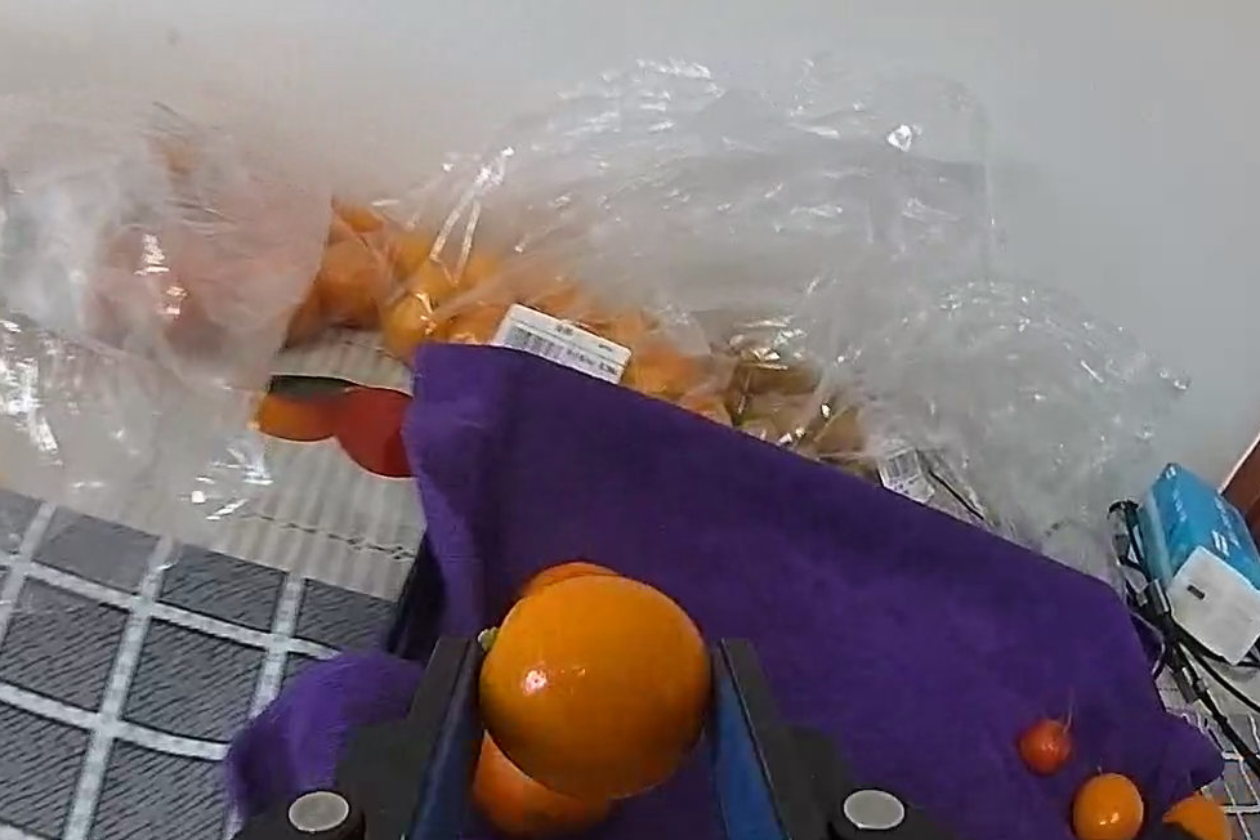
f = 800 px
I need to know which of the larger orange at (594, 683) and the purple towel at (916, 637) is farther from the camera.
The purple towel.

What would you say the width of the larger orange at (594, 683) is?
Approximately 3.1 centimetres.

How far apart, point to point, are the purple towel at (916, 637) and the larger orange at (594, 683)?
Approximately 25.9 centimetres.

